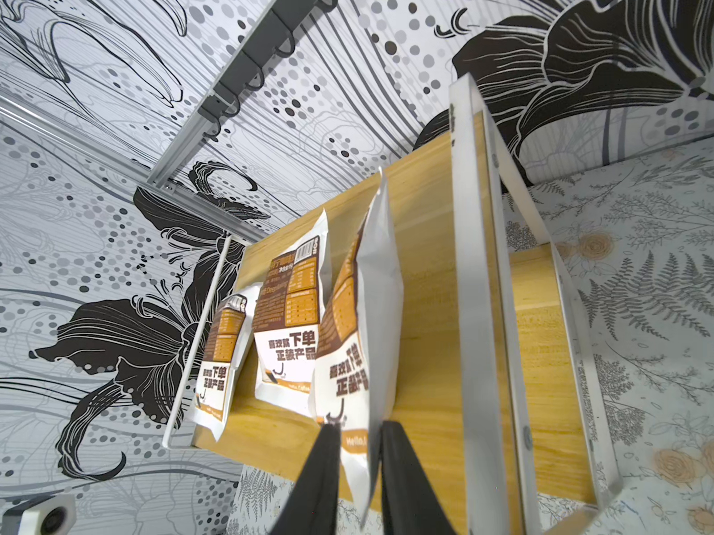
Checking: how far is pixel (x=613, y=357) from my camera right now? Around 352 mm
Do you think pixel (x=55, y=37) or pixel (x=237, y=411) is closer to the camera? Pixel (x=237, y=411)
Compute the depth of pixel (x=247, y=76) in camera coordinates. Around 395 mm
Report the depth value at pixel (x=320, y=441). Around 83 mm
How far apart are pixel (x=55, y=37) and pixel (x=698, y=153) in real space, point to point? Around 892 mm
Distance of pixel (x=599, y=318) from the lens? Around 374 mm
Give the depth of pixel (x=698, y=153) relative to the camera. Around 364 mm
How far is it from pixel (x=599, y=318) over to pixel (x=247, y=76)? Around 539 mm
